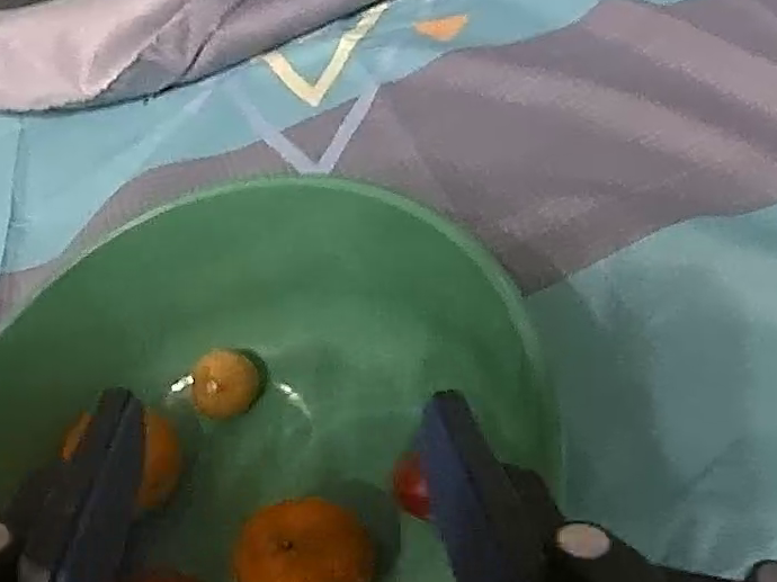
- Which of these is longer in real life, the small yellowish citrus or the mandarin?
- the mandarin
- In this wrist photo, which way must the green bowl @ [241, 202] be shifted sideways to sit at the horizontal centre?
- right
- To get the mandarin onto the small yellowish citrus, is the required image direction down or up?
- up
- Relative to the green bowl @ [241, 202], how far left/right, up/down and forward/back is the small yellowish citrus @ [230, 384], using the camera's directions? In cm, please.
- left: 0.6 cm / down: 6.8 cm / forward: 1.8 cm
